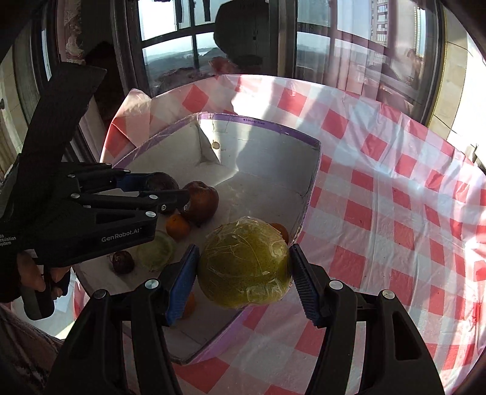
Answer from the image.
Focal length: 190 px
How much is the distance from the dark fruit located at (201, 207) to the yellow-green fruit located at (243, 268)? Reply in plain English. Answer: Between the dark fruit located at (201, 207) and the yellow-green fruit located at (243, 268), the distance is 182 mm.
Check whether the width of the yellow-green fruit located at (243, 268) is under 76 mm. True or false? Answer: True.
